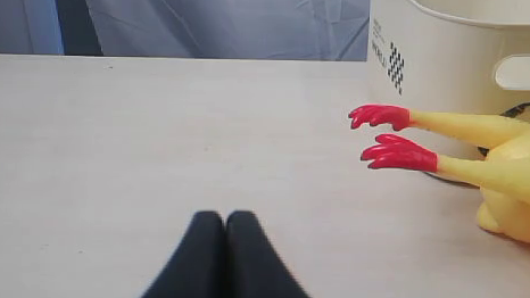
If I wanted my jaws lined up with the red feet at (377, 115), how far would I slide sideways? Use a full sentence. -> Lining my fingers up with the red feet at (377, 115) takes a sideways move of 10.7 cm to the right.
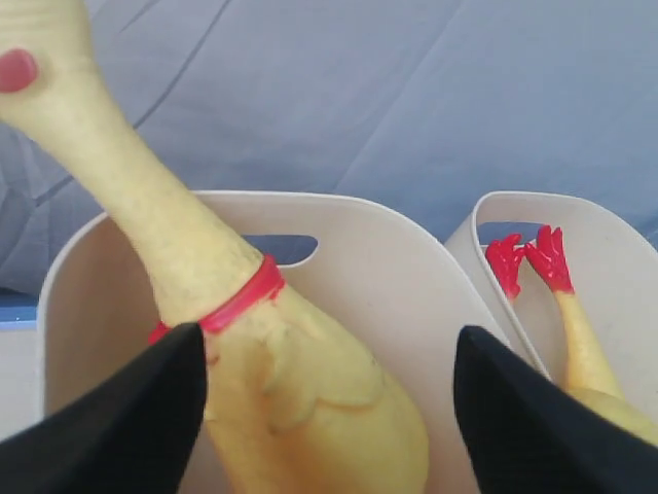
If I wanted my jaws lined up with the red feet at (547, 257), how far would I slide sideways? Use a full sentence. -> Lining my fingers up with the red feet at (547, 257) takes a sideways move of 14.2 cm to the right.
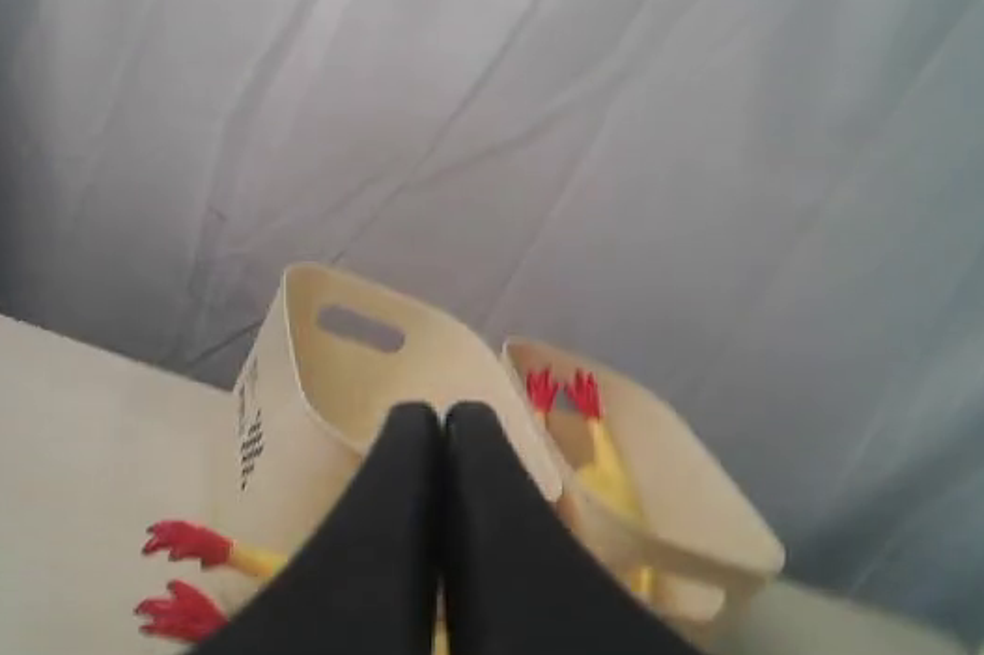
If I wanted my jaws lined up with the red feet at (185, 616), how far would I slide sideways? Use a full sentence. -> Lining my fingers up with the red feet at (185, 616) takes a sideways move of 11.1 cm to the left.
